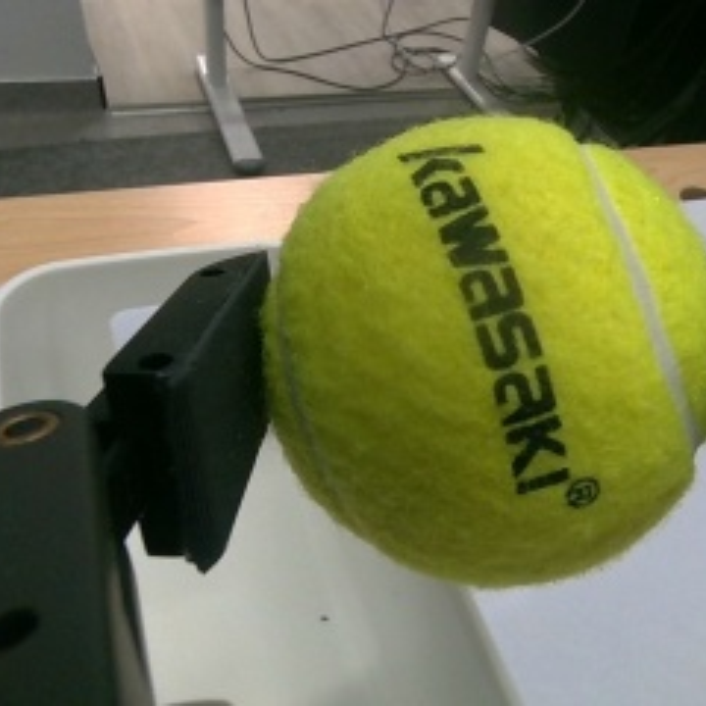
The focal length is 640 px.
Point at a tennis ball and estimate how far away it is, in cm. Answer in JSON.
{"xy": [492, 316], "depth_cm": 6.0}
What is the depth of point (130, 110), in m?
1.653
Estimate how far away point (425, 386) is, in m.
0.060
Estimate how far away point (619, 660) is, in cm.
24.1
